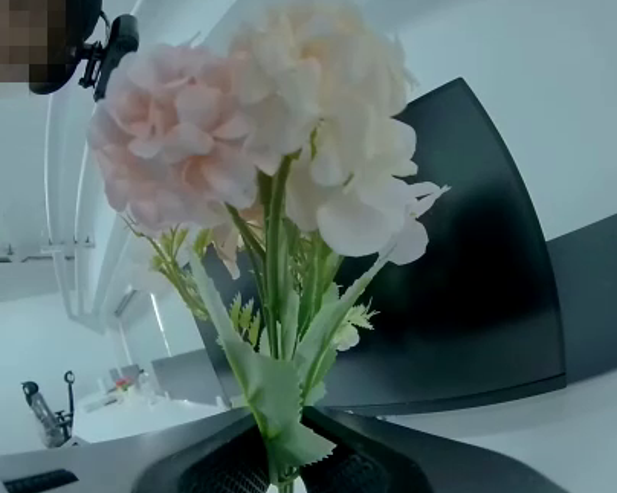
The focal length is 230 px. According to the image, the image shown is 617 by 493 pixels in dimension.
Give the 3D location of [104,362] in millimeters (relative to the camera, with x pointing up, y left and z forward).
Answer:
(-1444, 2719, 2137)

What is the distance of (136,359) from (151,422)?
2020 mm

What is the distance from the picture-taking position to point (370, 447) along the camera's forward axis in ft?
0.174

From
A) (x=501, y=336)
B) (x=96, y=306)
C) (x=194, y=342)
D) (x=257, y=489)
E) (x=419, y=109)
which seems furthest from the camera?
(x=96, y=306)

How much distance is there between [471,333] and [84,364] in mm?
3869

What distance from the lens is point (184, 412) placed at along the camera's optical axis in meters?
0.699

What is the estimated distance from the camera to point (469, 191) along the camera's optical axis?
0.217 metres

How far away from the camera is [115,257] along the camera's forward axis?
5.137ft

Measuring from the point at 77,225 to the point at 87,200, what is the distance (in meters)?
0.292

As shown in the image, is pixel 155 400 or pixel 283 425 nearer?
pixel 283 425

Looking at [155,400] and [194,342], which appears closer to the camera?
[155,400]

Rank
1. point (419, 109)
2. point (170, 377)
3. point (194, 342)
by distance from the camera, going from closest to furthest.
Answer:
point (419, 109) < point (170, 377) < point (194, 342)

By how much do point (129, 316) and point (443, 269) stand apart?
2.943 m

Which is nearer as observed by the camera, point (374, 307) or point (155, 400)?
point (374, 307)

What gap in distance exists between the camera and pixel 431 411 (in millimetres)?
236

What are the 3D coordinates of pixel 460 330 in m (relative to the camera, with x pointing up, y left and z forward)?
(-0.087, -0.171, 0.223)

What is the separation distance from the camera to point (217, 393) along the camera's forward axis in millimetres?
682

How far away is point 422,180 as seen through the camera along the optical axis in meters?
0.241

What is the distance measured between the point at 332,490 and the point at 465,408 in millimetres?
265

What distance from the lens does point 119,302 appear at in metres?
2.202

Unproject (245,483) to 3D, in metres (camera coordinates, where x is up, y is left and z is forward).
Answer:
(-0.089, 0.023, 0.058)

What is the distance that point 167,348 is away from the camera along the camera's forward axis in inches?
58.28

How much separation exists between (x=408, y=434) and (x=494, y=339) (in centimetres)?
22.7
